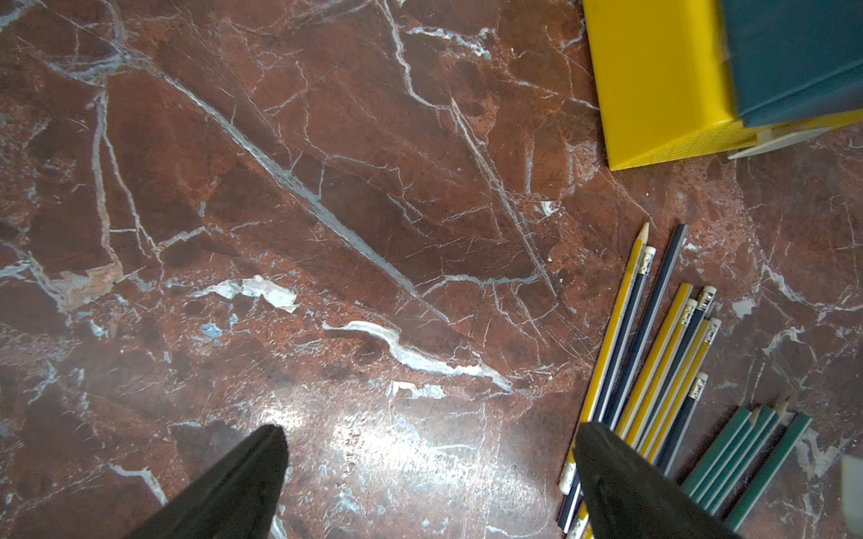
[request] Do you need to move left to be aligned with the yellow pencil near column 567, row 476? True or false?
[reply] false
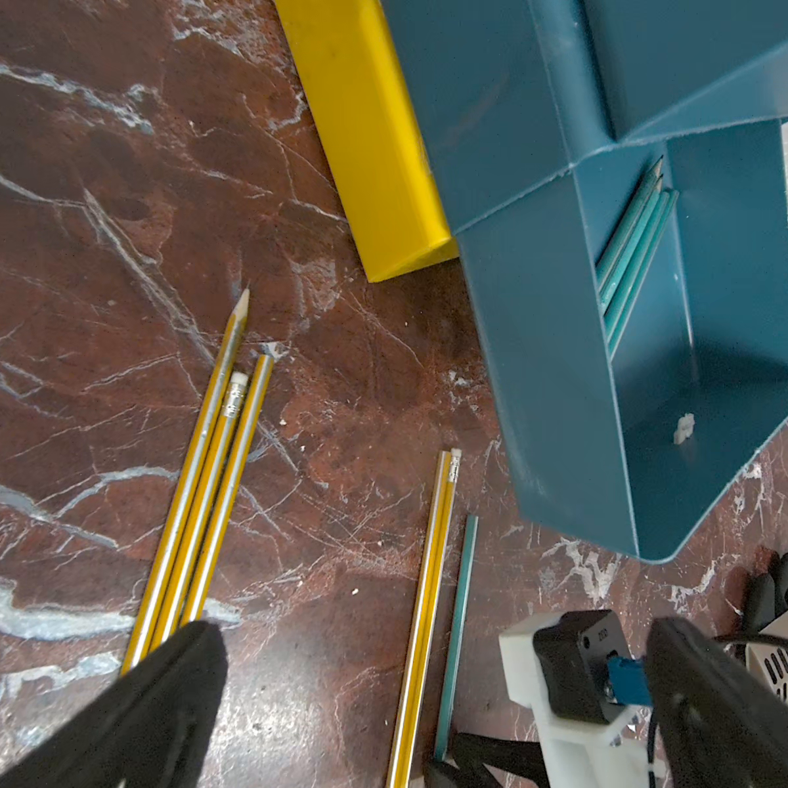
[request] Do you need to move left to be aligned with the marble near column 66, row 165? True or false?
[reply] true
